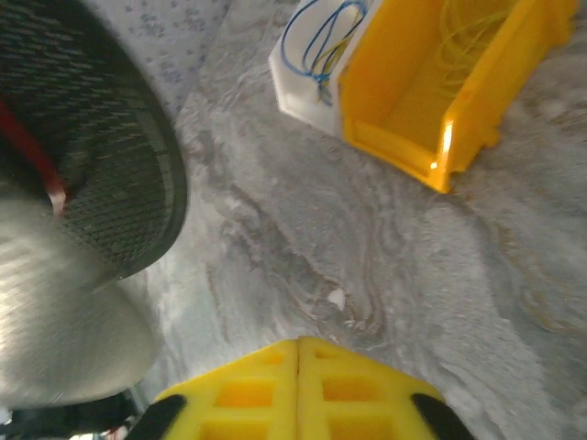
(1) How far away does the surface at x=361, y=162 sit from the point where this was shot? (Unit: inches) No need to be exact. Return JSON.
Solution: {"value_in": 15}
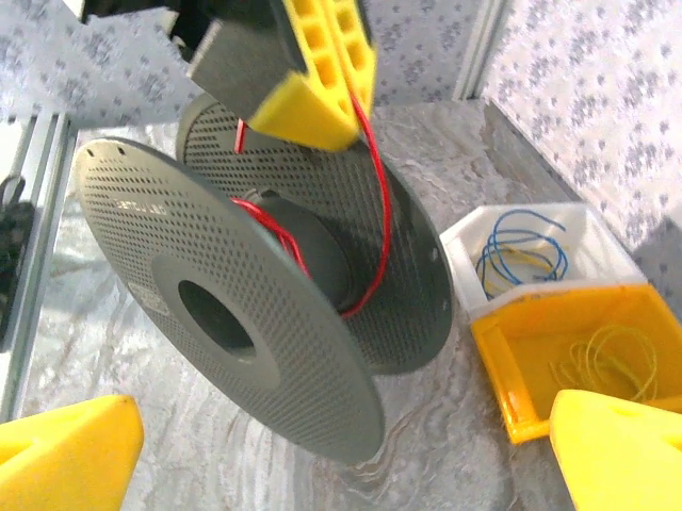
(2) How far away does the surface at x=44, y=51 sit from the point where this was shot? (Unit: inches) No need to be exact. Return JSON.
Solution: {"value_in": 23}
